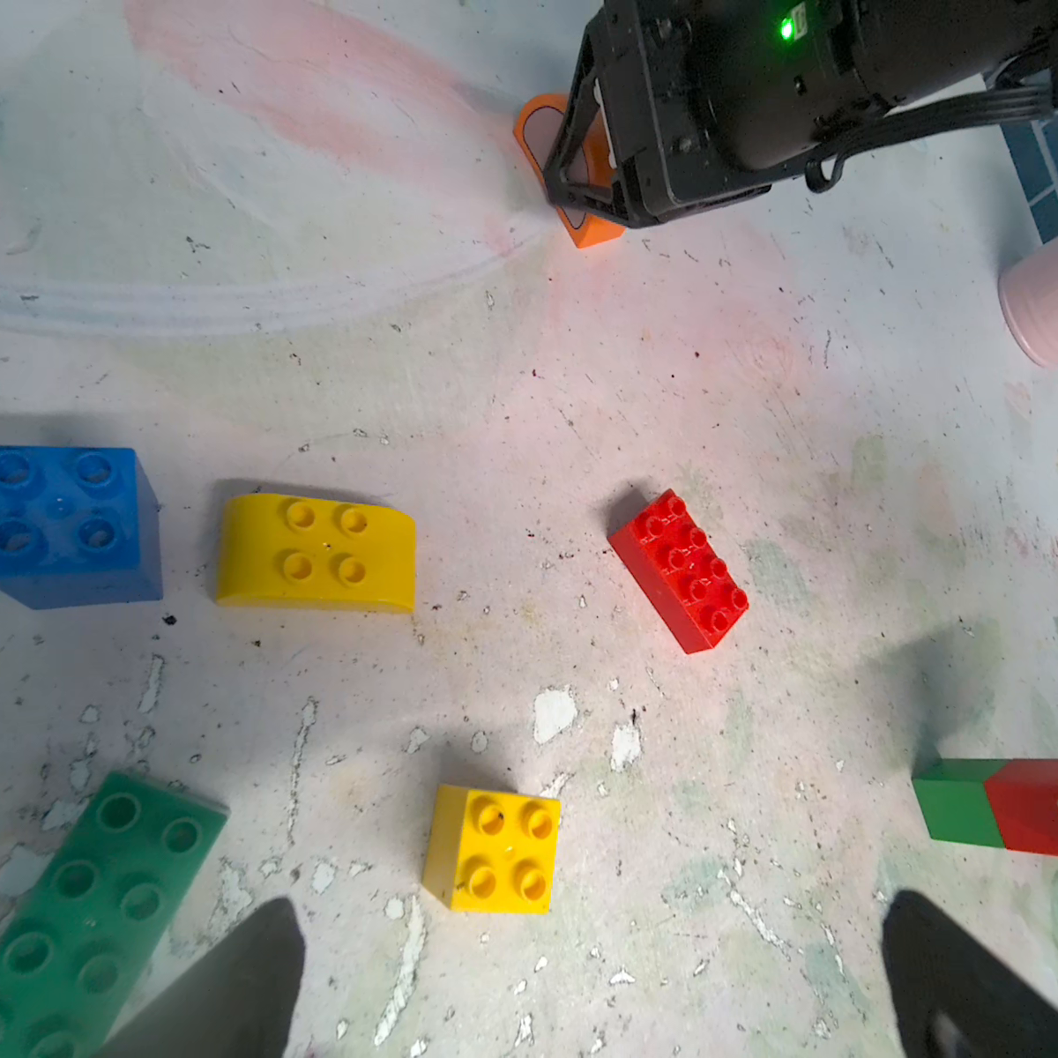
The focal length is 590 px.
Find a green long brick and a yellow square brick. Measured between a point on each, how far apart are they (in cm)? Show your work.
Green long brick: at (955, 784), depth ≈ 30.5 cm
Yellow square brick: at (308, 553), depth ≈ 19.2 cm
Gap across the image ≈ 29.9 cm
Depth gap = 30.5 - 19.2 = 11.3 cm
Straight-line distance = sqrt(gap across the image^2 + depth gap^2) = sqrt(29.9^2 + 11.3^2) = 32.0 cm
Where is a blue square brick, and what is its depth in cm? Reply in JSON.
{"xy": [67, 509], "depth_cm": 15.2}
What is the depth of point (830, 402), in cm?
36.9
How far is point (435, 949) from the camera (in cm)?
20.1
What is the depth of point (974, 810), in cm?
29.8
